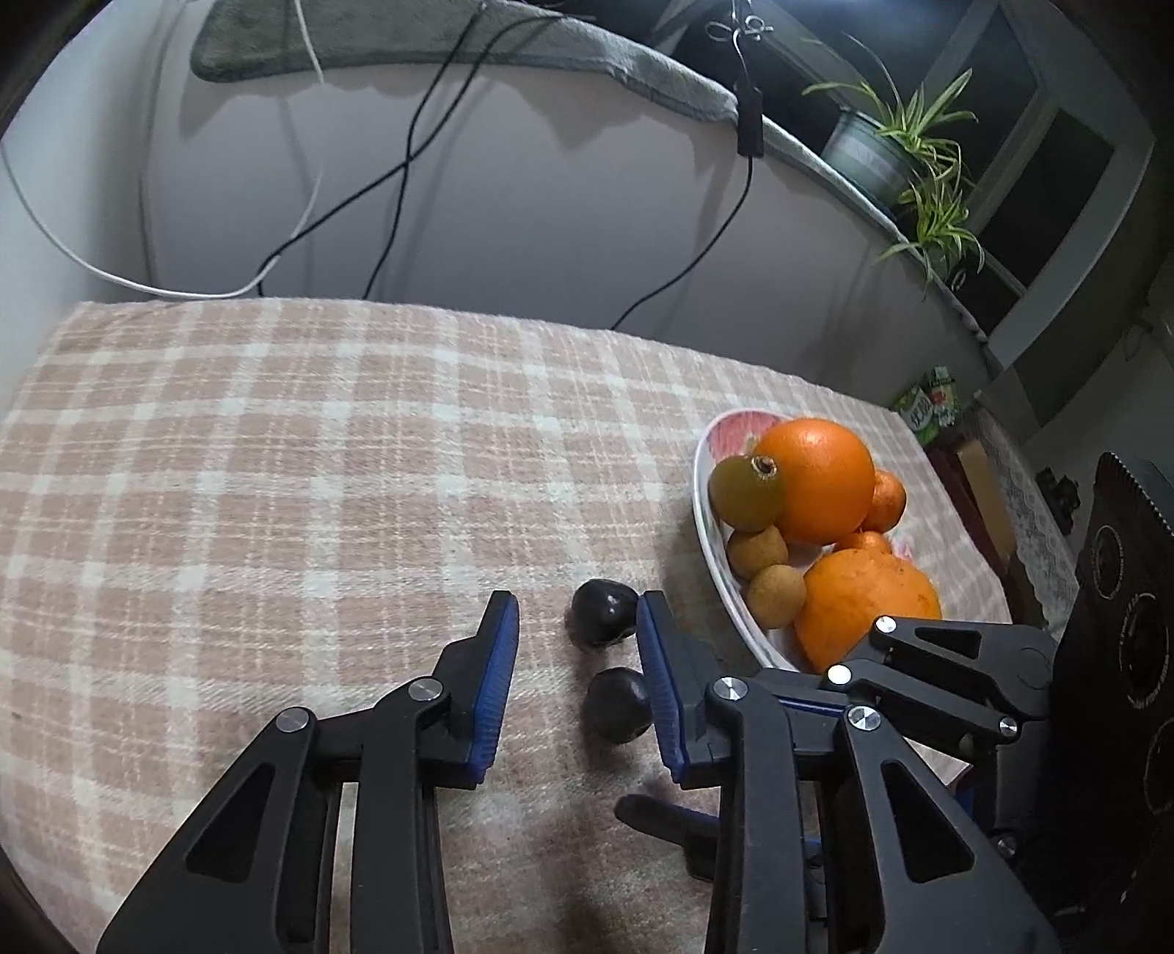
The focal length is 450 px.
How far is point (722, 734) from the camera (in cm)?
7.0
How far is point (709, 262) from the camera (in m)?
0.422
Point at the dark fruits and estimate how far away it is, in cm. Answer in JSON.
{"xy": [604, 613], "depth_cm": 14.5}
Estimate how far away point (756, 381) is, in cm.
33.4
